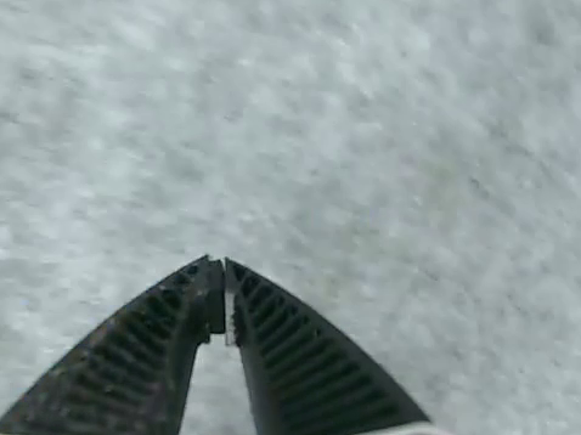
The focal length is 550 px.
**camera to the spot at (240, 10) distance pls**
approx. 160 mm

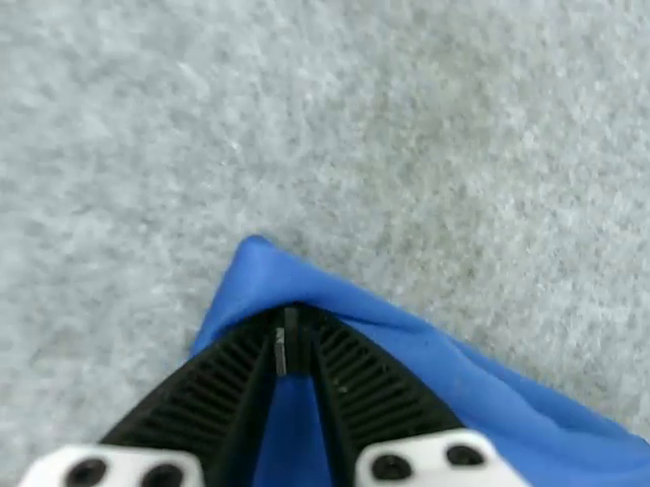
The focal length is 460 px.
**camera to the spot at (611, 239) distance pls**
approx. 166 mm

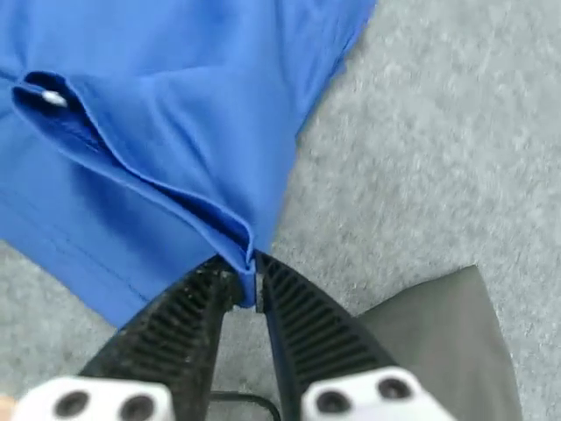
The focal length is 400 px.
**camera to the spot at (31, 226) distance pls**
approx. 170 mm

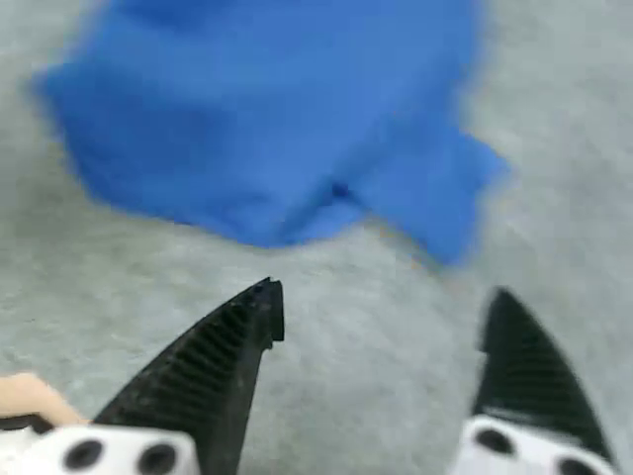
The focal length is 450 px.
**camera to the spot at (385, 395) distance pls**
approx. 252 mm

